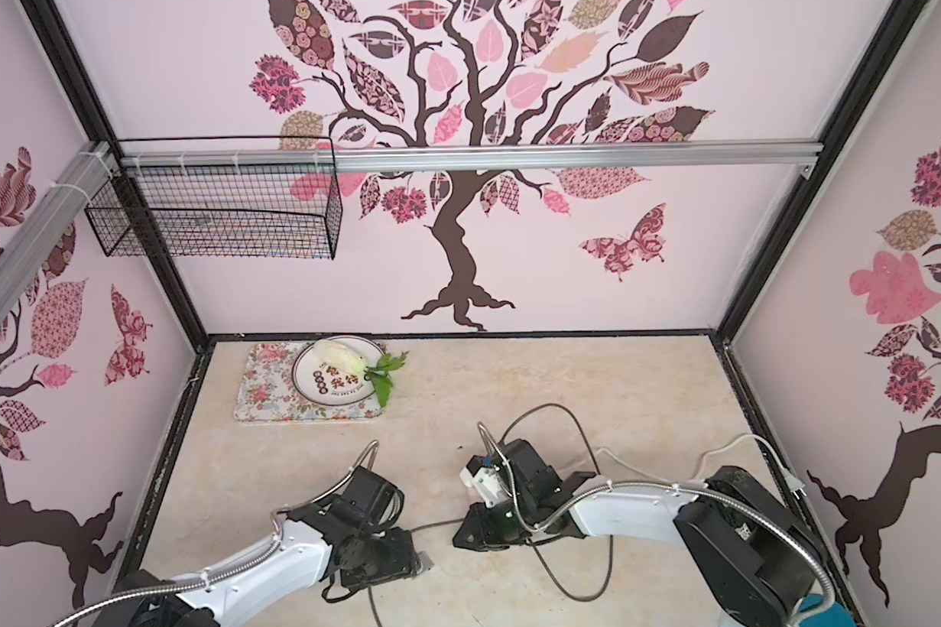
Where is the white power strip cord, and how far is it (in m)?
(793, 480), 1.031 m
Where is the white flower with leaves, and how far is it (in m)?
(345, 354), 1.126 m
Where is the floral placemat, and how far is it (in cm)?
(267, 391), 113.3 cm
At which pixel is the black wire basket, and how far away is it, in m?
(216, 190), 0.949 m
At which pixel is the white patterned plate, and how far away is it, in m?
(332, 371), 1.160 m
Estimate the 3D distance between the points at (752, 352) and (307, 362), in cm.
95.9
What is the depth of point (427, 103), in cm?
89.8
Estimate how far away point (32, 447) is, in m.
0.76
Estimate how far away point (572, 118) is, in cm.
91.9
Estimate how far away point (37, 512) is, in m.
0.78
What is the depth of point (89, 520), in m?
0.89
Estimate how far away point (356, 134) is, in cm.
93.3
